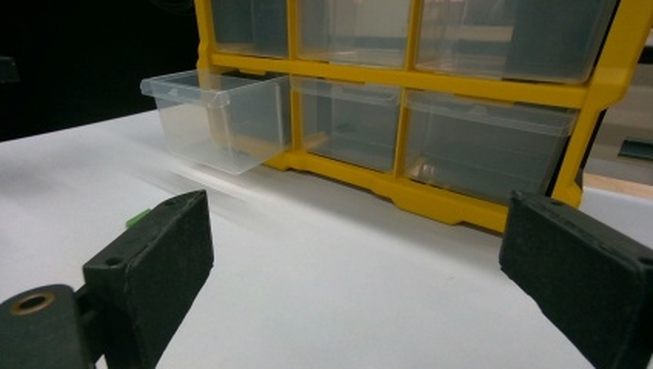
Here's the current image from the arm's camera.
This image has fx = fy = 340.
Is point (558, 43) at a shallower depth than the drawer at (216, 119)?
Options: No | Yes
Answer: Yes
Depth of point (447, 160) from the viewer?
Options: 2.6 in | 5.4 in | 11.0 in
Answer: 11.0 in
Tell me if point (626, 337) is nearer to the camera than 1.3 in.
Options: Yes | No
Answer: No
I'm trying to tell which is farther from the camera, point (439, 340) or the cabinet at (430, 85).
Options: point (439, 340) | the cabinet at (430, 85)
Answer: the cabinet at (430, 85)
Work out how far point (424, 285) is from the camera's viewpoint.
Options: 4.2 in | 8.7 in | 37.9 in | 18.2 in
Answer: 8.7 in
